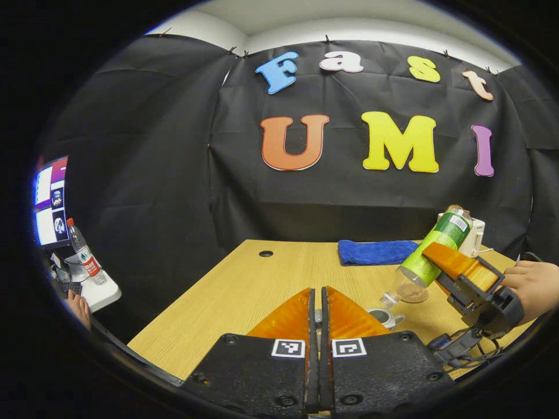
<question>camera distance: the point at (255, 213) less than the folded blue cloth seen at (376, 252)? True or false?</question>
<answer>False</answer>
